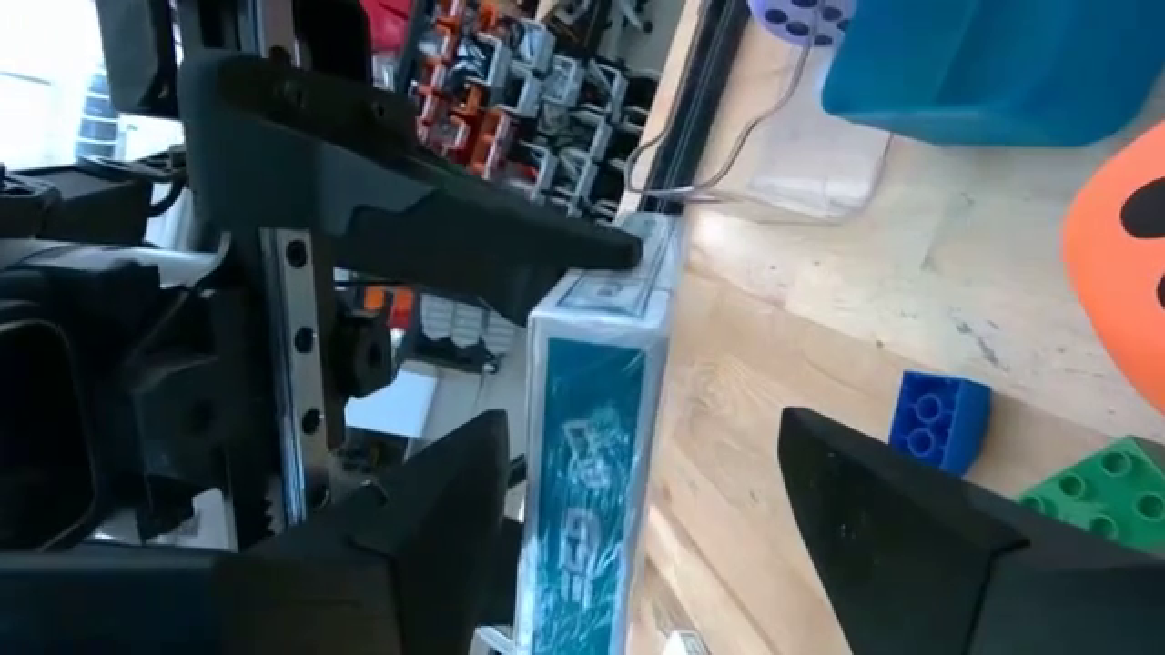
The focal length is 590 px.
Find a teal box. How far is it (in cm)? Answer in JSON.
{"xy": [601, 321], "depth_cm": 7.9}
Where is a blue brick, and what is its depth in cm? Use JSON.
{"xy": [943, 403], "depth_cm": 26.4}
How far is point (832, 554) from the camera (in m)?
0.09
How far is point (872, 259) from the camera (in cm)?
34.9
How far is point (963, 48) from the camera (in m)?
0.32
